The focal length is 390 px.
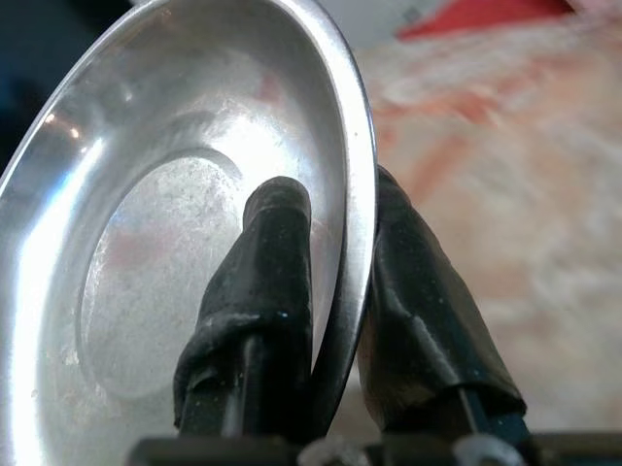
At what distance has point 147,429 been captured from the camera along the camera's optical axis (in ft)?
0.391

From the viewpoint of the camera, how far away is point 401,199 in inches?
2.98

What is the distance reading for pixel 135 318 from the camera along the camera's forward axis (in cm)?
13.8

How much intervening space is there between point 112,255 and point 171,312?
0.053 metres

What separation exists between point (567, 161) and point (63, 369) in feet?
0.963

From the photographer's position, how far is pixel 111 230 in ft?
0.557

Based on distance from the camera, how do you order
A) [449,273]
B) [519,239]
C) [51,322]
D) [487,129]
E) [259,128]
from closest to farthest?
[449,273] < [259,128] < [51,322] < [519,239] < [487,129]

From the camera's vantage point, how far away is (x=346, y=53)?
85 mm

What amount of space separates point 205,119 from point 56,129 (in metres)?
0.085

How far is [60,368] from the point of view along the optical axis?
0.156 meters

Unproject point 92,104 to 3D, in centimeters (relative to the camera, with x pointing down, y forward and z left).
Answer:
(-5.7, 17.8, 10.1)

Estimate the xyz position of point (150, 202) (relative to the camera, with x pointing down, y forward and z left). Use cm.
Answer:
(-1.0, 15.8, 6.5)

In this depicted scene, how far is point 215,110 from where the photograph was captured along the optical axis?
148 millimetres

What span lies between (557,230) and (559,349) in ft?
0.239

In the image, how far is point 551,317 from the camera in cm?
18.5

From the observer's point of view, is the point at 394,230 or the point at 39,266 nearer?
the point at 394,230

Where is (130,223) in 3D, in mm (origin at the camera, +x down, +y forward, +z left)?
(-1, 162, 75)

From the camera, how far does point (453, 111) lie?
334 mm

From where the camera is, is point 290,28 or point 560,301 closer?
point 290,28

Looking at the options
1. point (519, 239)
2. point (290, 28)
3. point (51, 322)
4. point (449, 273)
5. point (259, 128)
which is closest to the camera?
point (449, 273)

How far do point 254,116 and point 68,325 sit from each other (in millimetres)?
119

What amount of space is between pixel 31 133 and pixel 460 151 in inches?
10.64

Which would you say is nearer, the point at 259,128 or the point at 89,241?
the point at 259,128
